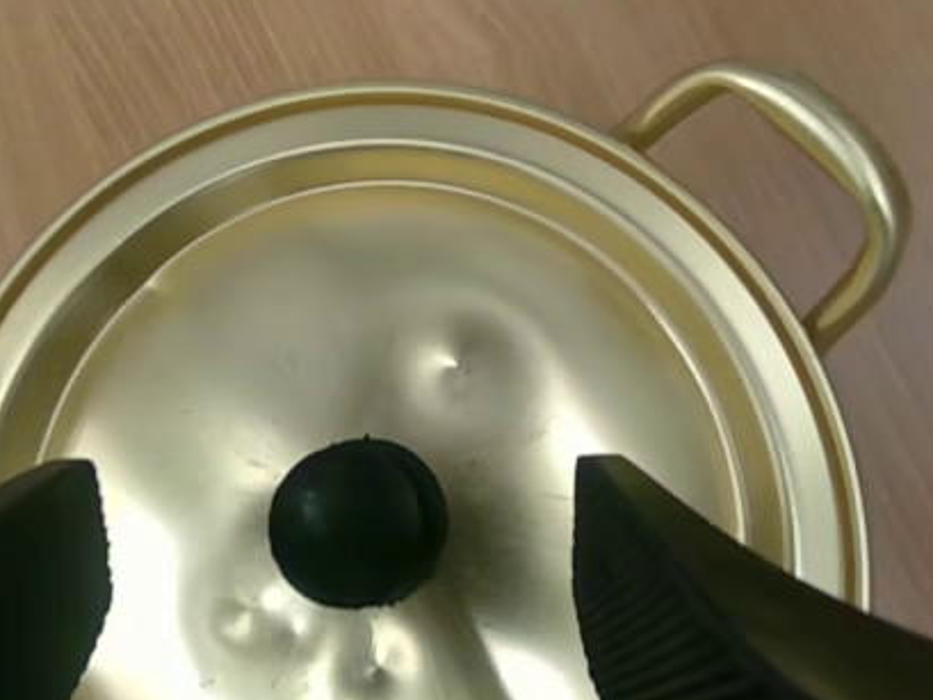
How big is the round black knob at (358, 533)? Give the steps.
True span ≈ 2.6 cm
Edges: (358, 438), (358, 609)
Span in pixels = 609 − 438 = 171 px
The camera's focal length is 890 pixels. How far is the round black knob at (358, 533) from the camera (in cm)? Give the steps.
Distance = focal length × true span ÷ span in pixels = 890 × 2.6 ÷ 171 = 13.5 cm
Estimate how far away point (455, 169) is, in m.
0.177
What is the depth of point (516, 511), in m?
0.153
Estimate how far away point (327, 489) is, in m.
0.131
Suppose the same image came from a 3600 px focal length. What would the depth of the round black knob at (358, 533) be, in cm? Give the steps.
Distance = focal length × true span ÷ span in pixels = 3600 × 2.6 ÷ 171 = 54.7 cm
